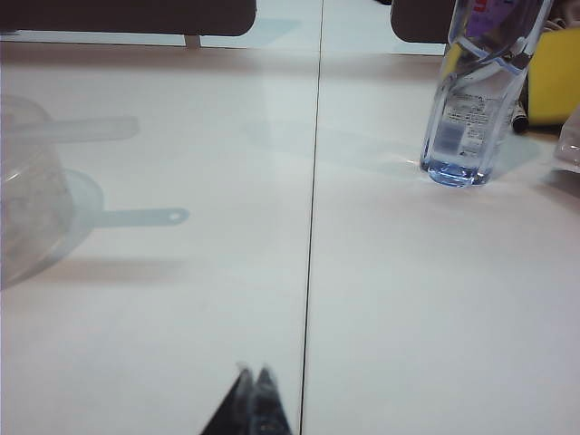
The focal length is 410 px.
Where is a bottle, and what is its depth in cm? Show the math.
Pixel: (476, 90)
Edge pixels: (443, 77), (517, 98)
Apparent size = √((517 - 443)² + (98 - 77)²) = 77 px
Physical size ≈ 5.7 cm
Distance from the camera = focal length × physical size / apparent size = 410 × 5.7 / 77 = 30.4 cm
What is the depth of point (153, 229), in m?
0.315
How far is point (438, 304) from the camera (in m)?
0.265
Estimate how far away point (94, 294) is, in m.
0.265
